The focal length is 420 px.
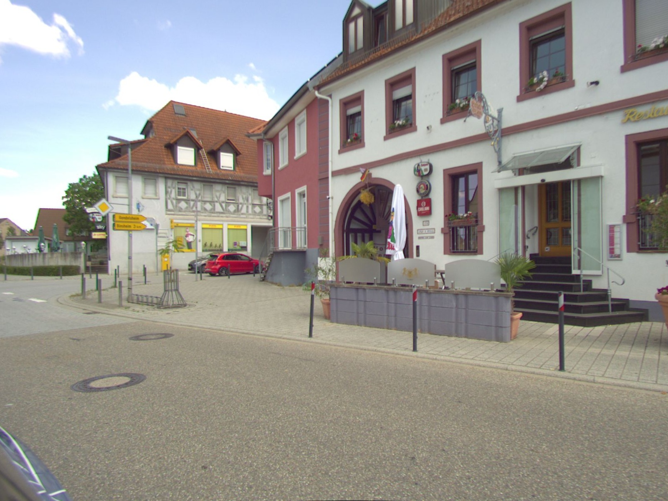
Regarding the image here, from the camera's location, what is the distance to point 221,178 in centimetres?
3477

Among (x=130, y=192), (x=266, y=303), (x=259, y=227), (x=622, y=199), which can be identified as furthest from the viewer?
(x=259, y=227)

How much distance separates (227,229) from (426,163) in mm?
25563

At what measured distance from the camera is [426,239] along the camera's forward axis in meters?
12.6

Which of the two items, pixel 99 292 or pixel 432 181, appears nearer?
pixel 432 181

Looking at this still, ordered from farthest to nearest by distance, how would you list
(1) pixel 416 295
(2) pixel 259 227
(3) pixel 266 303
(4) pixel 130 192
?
(2) pixel 259 227 > (4) pixel 130 192 > (3) pixel 266 303 > (1) pixel 416 295

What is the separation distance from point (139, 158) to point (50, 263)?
387 inches

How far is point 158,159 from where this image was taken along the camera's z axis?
33149mm

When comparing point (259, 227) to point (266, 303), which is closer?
point (266, 303)

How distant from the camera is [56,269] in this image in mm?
30188

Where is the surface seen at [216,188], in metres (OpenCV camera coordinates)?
(-9.67, -4.97, 34.83)

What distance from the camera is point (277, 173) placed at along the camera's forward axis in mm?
21843

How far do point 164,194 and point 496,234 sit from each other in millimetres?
27762

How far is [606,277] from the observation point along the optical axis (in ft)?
29.4

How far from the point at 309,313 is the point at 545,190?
6.95 meters

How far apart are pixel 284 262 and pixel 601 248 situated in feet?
38.3

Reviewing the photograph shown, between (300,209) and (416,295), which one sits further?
(300,209)

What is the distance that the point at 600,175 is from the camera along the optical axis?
29.7ft

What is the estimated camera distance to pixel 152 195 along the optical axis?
105ft

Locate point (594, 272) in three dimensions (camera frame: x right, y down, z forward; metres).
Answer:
(5.90, 0.48, 9.15)

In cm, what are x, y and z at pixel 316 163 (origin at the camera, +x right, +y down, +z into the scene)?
(-67, -335, 1662)

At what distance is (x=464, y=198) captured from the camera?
38.3ft

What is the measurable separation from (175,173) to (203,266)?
11.2 metres
